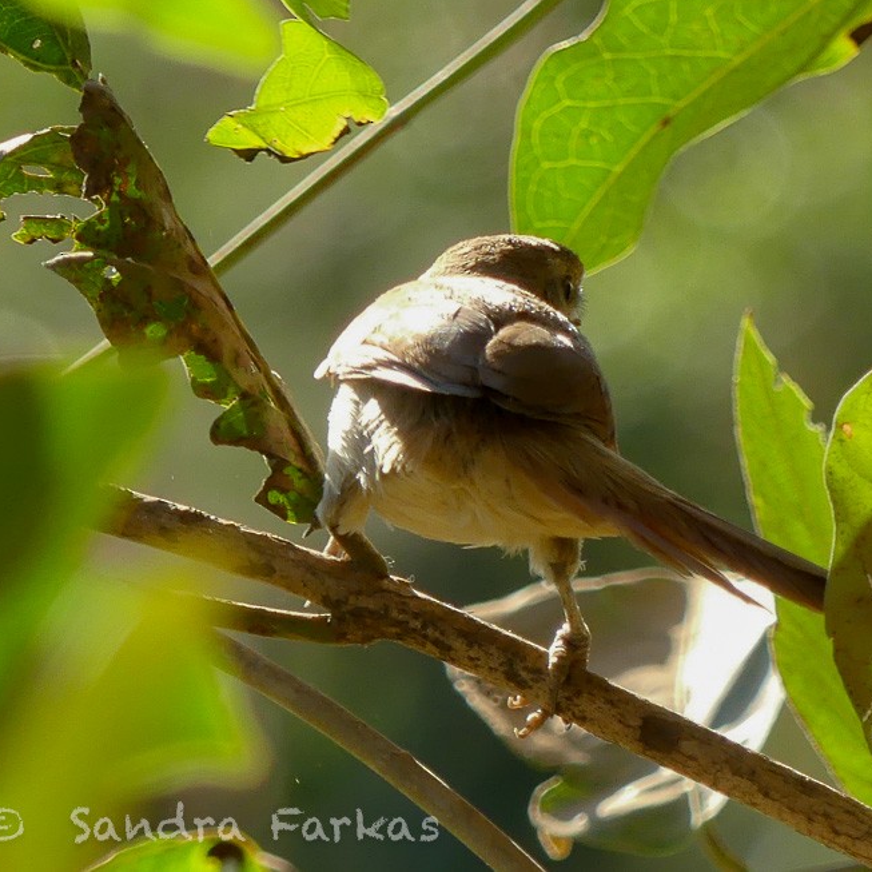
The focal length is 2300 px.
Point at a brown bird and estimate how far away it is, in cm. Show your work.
Position in the image: (509, 434)
Opposite edges: (353, 322), (821, 606)
Apparent size = √((821 − 353)² + (606 − 322)²) = 547 px
Physical size ≈ 11.1 cm
Distance from the camera = focal length × physical size / apparent size = 2300 × 11.1 / 547 = 46.7 cm
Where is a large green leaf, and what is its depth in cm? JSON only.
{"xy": [811, 538], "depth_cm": 41.6}
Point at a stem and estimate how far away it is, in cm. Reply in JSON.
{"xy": [450, 68], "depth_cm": 39.4}
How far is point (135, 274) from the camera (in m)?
0.367
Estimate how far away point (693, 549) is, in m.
0.408
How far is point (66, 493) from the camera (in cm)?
19.7
